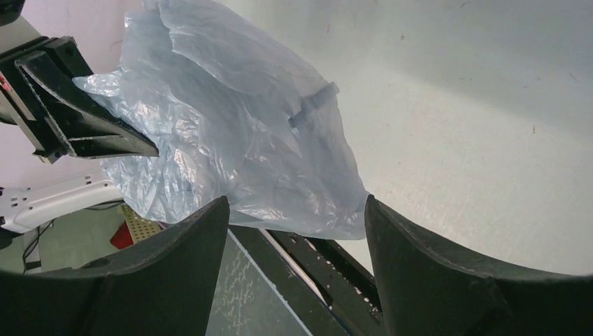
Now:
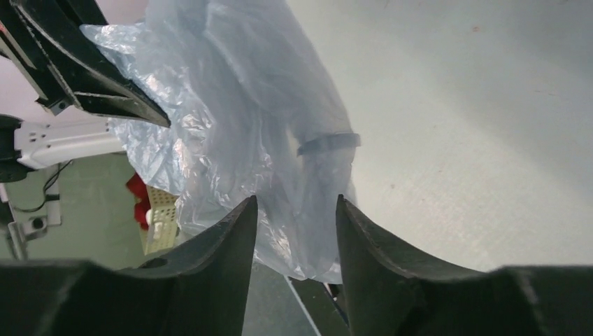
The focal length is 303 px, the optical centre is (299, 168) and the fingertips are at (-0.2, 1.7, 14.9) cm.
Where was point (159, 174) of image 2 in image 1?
[154, 206]
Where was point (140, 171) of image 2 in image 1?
[136, 206]
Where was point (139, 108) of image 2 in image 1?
[129, 144]
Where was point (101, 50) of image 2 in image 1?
[91, 96]
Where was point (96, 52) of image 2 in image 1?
[87, 98]
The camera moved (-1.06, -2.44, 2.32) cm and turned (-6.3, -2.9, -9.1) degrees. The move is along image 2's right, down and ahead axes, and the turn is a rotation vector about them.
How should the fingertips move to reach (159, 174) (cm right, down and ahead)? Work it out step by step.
Same point in image 1: (154, 206)
Lens distortion: small
Corrected for the turn = (154, 206) rotated by (6.3, 2.9, 9.1) degrees = (171, 151)
Parallax in y = 151 - 174 = -23 px
Pixels from centre = 151 - 168 = -17 px
Depth = (focal length * move down - pixels from centre * move ahead) / parallax = (303 * (-2.44) - (-17) * 2.32) / (-23) = (-739.32 - (-39.44)) / (-23) = -699.88 / (-23) = 30.4 cm
Right of the camera = (x - centre x) * depth / focal length = (159 - 299) * 30.4 / 303 = -14.0 cm
Down from the camera = (y - centre y) * depth / focal length = (174 - 168) * 30.4 / 303 = 0.6 cm
Offset = (right, down, depth) - fingertips = (-14.0, 0.6, 30.4) - (-0.2, 1.7, 14.9) = (-13.8, -1.1, 15.5) cm
Would closing now pinch that exact spot? no
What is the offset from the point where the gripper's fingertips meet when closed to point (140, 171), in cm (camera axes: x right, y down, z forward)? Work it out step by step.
Same point in image 1: (136, 206)
Lens distortion: small
Corrected for the turn = (136, 206) rotated by (6.3, 2.9, 9.1) degrees = (154, 148)
Parallax in y = 148 - 171 = -23 px
Pixels from centre = 148 - 168 = -20 px
Depth = (focal length * move down - pixels from centre * move ahead) / parallax = (303 * (-2.44) - (-20) * 2.32) / (-23) = (-739.32 - (-46.4)) / (-23) = -692.92 / (-23) = 30.1 cm
Right of the camera = (x - centre x) * depth / focal length = (140 - 299) * 30.1 / 303 = -15.8 cm
Down from the camera = (y - centre y) * depth / focal length = (171 - 168) * 30.1 / 303 = 0.3 cm
Offset = (right, down, depth) - fingertips = (-15.8, 0.3, 30.1) - (-0.2, 1.7, 14.9) = (-15.6, -1.4, 15.2) cm
Would closing now pinch that exact spot? no
